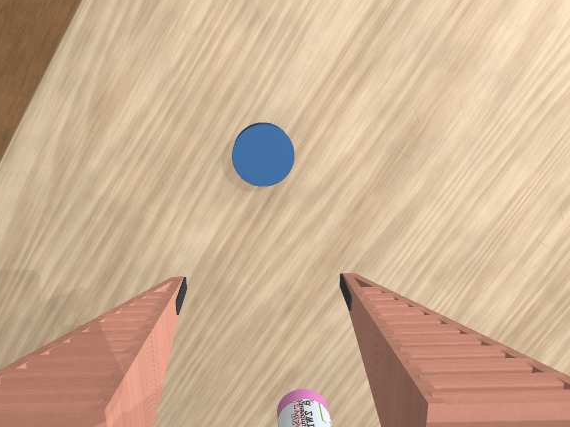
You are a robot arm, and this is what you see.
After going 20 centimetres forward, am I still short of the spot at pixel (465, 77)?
Yes
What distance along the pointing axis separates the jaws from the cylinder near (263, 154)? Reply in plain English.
To be level with the cylinder near (263, 154), the gripper must still advance 23.6 centimetres.
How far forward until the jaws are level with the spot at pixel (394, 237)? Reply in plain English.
Along where the gripper points, the separation between its tips and the spot at pixel (394, 237) is 26.0 centimetres.
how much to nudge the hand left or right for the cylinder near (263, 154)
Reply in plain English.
In the left-right direction, the cylinder near (263, 154) is displaced from the claw by 0.3 centimetres to the right.
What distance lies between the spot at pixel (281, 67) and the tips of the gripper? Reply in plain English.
From the fingertips, the distance to the spot at pixel (281, 67) comes to 27.5 centimetres.
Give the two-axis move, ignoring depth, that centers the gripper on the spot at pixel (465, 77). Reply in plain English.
The in-plane displacement between the gripper axis and the spot at pixel (465, 77) amounts to 17.9 centimetres to the right and 5.4 centimetres up.
